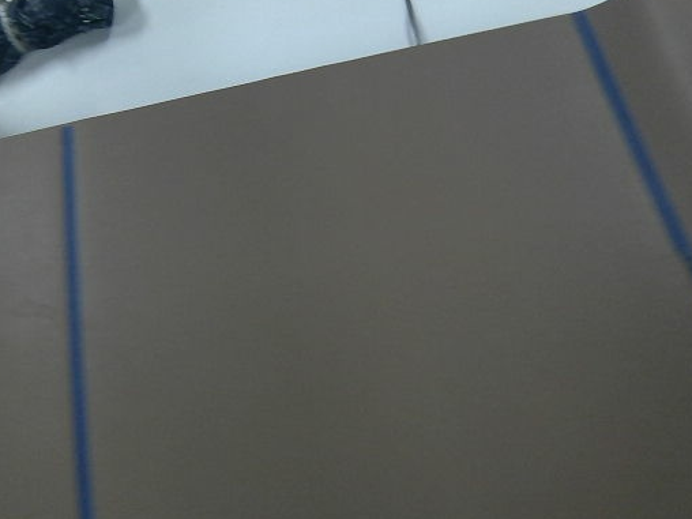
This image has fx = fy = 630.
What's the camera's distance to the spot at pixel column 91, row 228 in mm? 451
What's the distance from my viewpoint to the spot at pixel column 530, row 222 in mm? 418
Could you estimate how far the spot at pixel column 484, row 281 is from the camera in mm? 407
